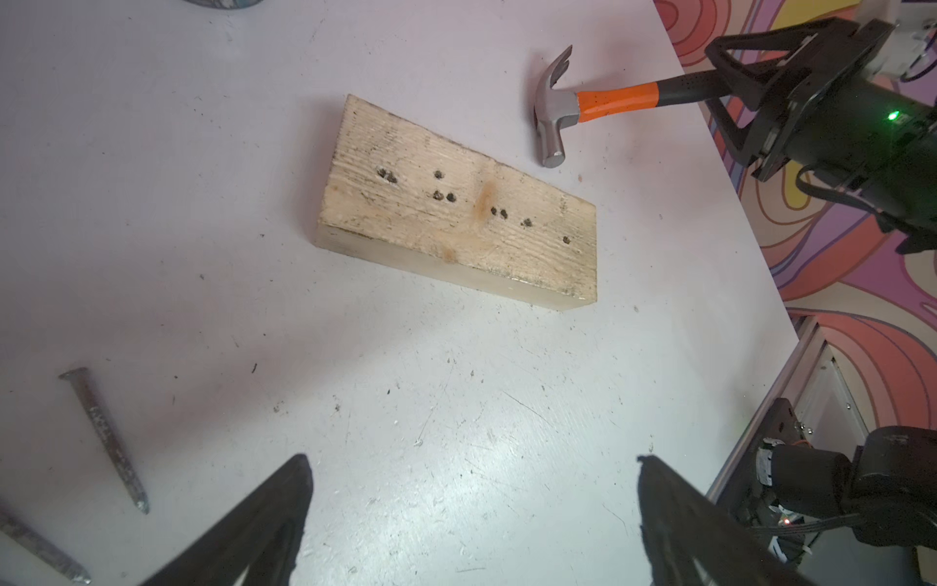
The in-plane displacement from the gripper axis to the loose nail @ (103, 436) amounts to 16 cm to the left and 3 cm down.
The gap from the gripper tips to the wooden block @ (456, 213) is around 15 cm.
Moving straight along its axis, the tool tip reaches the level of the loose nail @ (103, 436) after 4 cm.
